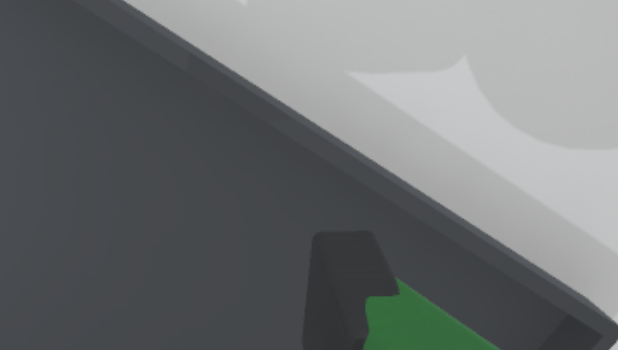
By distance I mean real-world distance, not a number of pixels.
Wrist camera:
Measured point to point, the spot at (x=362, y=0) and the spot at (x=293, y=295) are 6.0 cm apart.
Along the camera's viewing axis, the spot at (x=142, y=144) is 14.8 cm out.
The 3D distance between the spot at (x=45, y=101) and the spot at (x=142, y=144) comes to 2.0 cm.
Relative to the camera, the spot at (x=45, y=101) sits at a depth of 14.1 cm.
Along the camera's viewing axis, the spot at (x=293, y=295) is 16.5 cm out.
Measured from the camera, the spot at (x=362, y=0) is 15.2 cm away.
